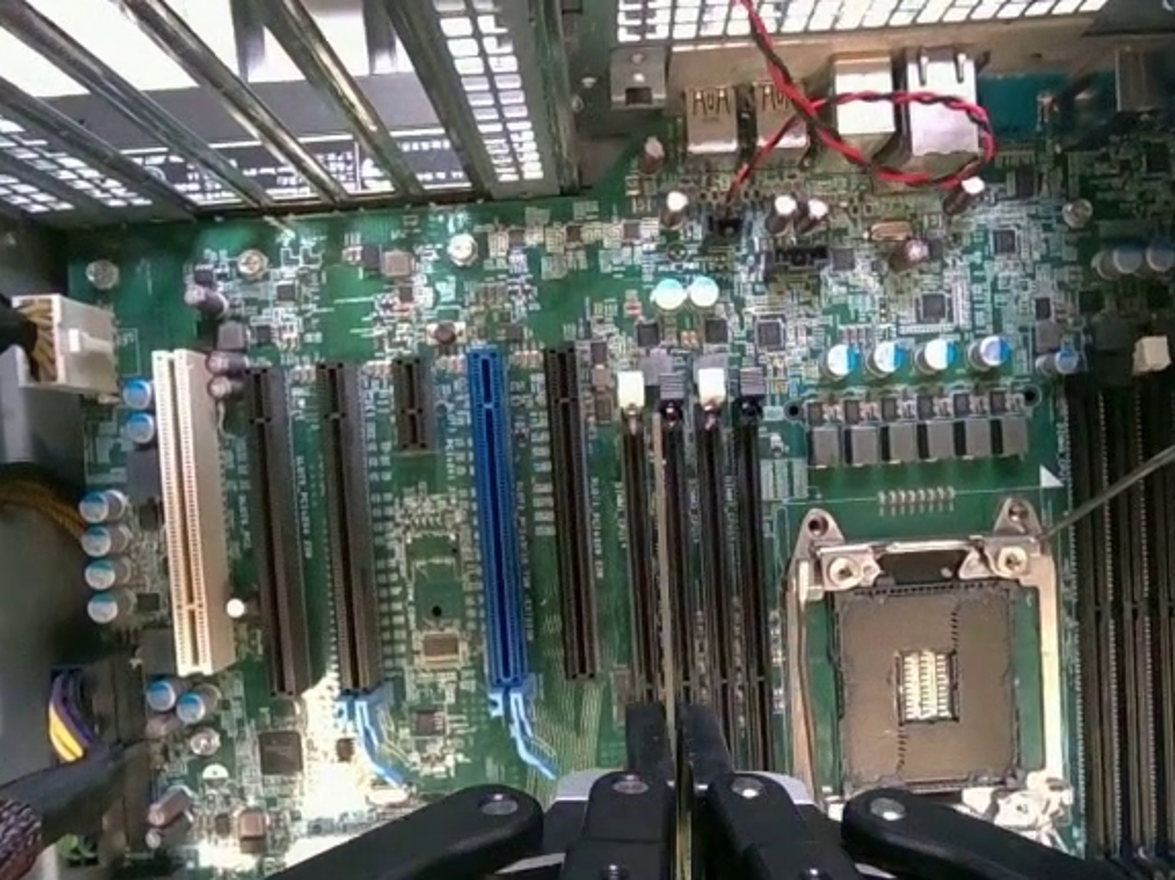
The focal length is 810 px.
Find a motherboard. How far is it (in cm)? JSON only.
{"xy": [489, 476], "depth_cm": 21.9}
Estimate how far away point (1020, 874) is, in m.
0.087
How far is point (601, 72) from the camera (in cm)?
19.8
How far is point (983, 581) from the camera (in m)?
0.225
